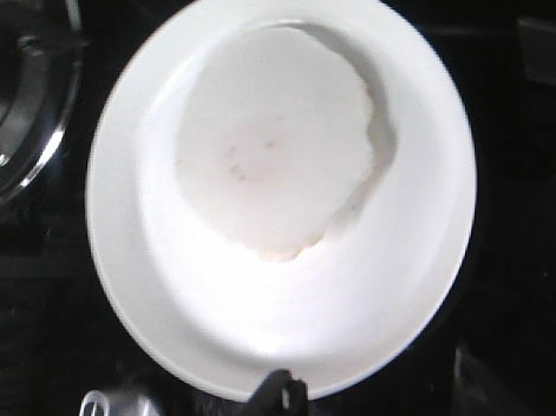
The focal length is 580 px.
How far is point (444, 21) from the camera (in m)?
0.253
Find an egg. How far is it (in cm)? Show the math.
Pixel: (276, 151)
Opposite edges: (216, 230), (331, 50)
Apparent span = sqrt((331 - 216)^2 + (230 - 50)^2) = 214 px
Actual span ≈ 10.0 cm
Depth = focal length * actual span / apparent span = 580 * 10.0 / 214 = 27.1 cm
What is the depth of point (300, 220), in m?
0.267
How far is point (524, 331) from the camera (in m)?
0.237
